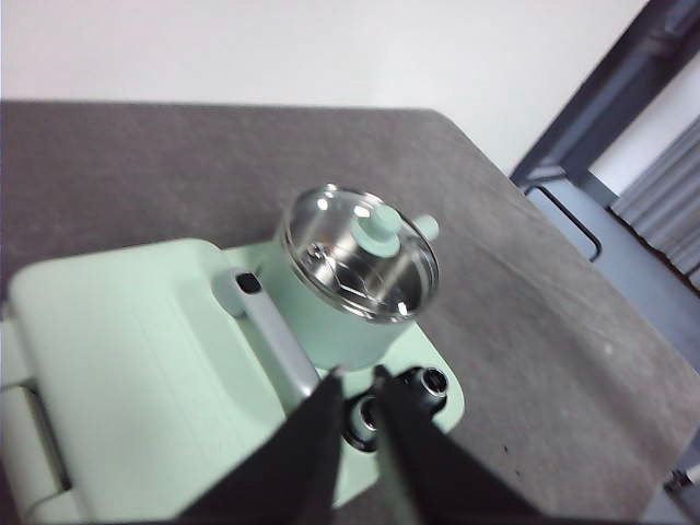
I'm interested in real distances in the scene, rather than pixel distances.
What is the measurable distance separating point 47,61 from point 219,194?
0.785 ft

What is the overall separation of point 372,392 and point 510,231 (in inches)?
21.33

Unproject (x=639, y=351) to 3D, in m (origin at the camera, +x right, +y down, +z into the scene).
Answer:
(0.457, 0.144, 0.813)

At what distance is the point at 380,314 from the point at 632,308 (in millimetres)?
686

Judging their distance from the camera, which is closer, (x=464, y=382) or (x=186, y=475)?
(x=186, y=475)

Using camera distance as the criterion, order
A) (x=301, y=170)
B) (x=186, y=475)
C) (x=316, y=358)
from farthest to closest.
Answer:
1. (x=301, y=170)
2. (x=316, y=358)
3. (x=186, y=475)

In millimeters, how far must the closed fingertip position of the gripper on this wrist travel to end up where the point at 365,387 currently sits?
340

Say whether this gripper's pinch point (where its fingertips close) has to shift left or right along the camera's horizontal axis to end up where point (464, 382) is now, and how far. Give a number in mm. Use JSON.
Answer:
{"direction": "right", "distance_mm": 127}

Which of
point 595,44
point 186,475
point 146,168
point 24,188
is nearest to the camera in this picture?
point 186,475

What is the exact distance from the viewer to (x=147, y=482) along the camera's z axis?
0.306 meters

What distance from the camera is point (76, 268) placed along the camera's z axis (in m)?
0.378

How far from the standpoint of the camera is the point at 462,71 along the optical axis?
1074 mm

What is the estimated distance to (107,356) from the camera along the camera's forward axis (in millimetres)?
345

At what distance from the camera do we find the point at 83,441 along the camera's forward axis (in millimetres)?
306

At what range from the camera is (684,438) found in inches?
28.16

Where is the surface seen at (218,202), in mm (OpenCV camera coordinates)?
(-173, -74, 614)

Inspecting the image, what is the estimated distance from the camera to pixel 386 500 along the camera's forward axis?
1.486 feet

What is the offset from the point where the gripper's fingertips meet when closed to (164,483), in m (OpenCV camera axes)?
(-0.121, 0.108, 0.186)

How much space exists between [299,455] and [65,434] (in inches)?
11.47

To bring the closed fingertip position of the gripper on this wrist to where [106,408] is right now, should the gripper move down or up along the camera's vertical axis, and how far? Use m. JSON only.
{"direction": "down", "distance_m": 0.065}

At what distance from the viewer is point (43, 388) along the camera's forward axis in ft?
1.050

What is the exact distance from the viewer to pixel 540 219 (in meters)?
0.976

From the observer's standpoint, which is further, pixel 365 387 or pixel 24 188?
pixel 24 188

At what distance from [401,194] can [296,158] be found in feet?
0.601

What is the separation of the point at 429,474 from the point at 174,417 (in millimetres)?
304

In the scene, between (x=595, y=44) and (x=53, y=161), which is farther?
(x=595, y=44)

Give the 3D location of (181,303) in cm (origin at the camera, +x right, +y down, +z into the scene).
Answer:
(-14.2, 3.2, 39.8)
